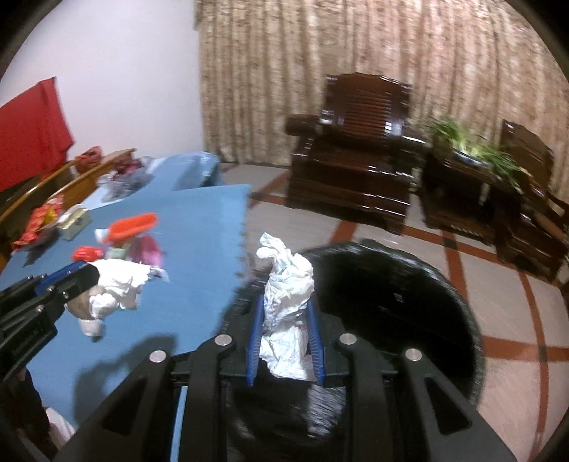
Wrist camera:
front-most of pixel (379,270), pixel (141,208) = Pixel (379,270)
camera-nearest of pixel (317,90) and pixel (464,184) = Pixel (464,184)
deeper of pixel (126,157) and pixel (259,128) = Pixel (259,128)
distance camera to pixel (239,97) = 1.95m
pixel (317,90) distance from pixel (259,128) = 0.76m
